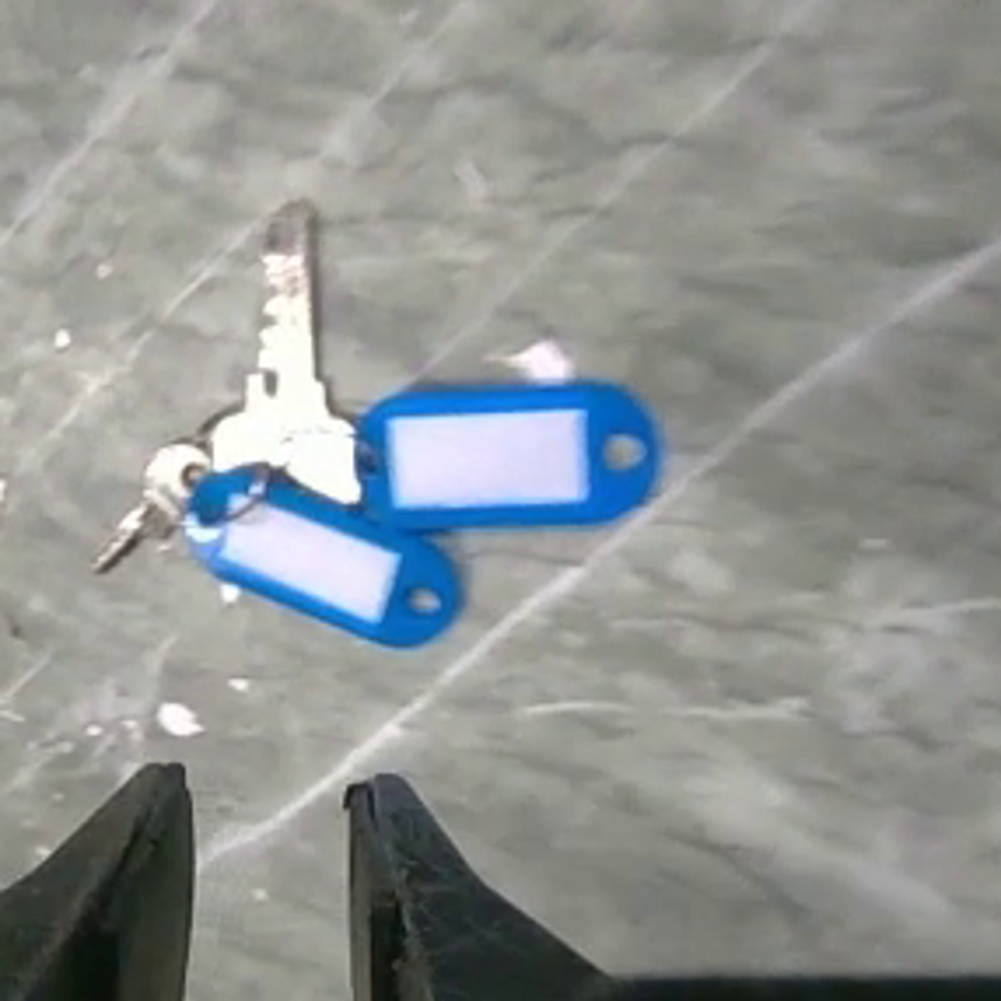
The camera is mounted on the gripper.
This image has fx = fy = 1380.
Is the width of the blue tag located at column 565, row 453 small enough for fingers that open to 1 centimeter? Answer yes or no.

No

To put the silver key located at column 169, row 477 where the blue tag is, should it go right or left in the photo?

right

